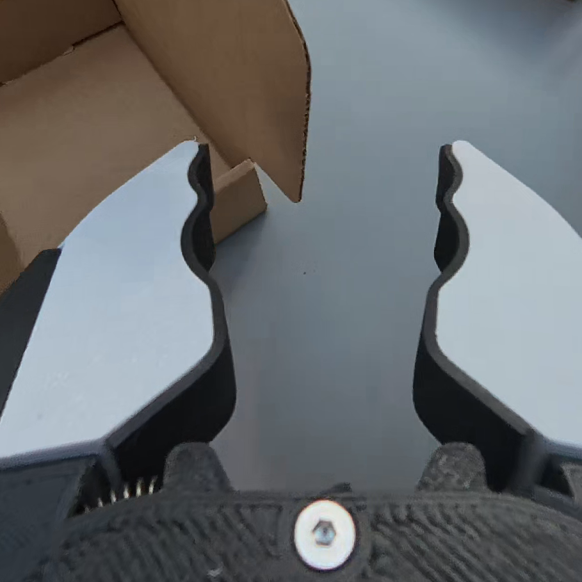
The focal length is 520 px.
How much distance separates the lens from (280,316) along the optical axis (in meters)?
0.22

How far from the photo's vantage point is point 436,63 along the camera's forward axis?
9.55 inches

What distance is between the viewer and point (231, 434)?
0.21 m

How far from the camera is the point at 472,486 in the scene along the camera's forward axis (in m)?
0.06

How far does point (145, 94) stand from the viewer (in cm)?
25.5

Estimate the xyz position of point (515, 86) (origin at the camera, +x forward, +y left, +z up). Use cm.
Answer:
(23.4, -11.2, 10.2)

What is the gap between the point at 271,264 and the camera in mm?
224

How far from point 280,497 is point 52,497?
25mm

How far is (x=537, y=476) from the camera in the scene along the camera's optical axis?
2.68 inches

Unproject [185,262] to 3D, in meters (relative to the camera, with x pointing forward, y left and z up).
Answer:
(0.090, 0.018, 0.006)

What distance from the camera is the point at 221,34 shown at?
14.5 centimetres

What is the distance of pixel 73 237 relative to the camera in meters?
0.10

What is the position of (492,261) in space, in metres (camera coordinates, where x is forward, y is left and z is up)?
(0.087, -0.035, 0.006)
